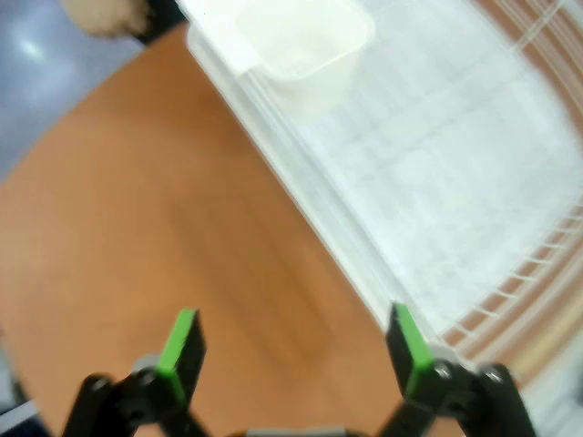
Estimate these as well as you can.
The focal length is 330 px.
| distance from camera to the cup holder at (x=306, y=45) (millimetres) | 324 |
| the spot at (x=136, y=217) z distance from camera (millimetres) | 317 |
| true distance the cup holder at (x=306, y=45) to the rack at (x=428, y=173) (millimetres) | 188 |
| distance from camera to the spot at (x=31, y=200) (millimetres) | 326 |
| camera range to the rack at (x=428, y=173) (millimetres) | 306 |
| the spot at (x=353, y=110) distance from lens (millimetres) | 315 |
